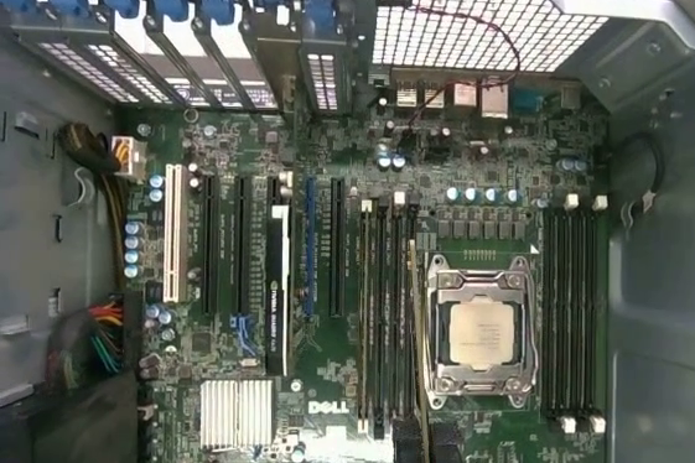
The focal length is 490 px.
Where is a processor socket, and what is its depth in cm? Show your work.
Pixel: (483, 352)
Edges: (481, 270), (481, 394)
Size in the image = 394 − 270 = 124 px
Real size ≈ 8.3 cm
Distance = focal length × real size ÷ size in the image = 490 × 8.3 ÷ 124 = 32.8 cm
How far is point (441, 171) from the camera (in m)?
0.331
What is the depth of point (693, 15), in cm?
20.3
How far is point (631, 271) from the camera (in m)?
0.322
